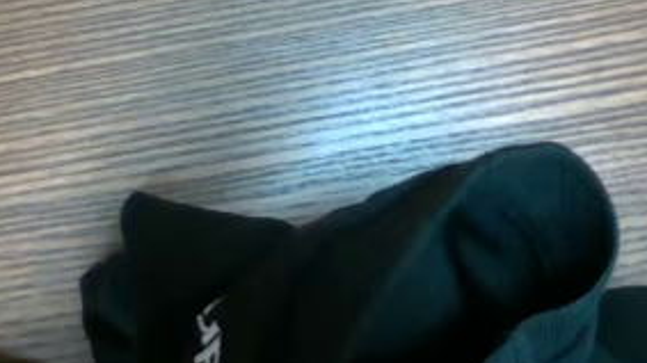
(1) Would the surface at <259, 138> be more than 0.19 metres from the camera in this shot?
Solution: yes
(2) If I'm looking through this camera, how far away is the surface at <1, 49>?
Solution: Close to 0.248 metres.
(3) How much is the distance from the surface at <414, 144> to the surface at <629, 243>?
Solution: Straight line: 0.081 metres.
(4) Please report the distance between the lens and the surface at <321, 37>.
Solution: Approximately 0.256 metres.
(5) I want to know how far the surface at <595, 3> is from the camera.
Solution: Estimated at 0.264 metres.
